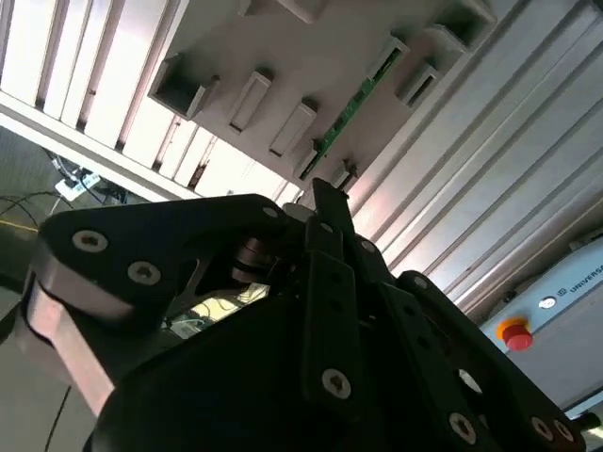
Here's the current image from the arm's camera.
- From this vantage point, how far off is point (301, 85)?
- approximately 32.5 cm
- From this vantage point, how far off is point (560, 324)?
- approximately 41.7 cm
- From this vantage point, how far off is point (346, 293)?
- approximately 9.3 cm
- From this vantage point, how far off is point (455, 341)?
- approximately 10.9 cm
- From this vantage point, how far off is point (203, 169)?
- approximately 38.3 cm
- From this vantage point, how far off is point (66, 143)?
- approximately 37.3 cm
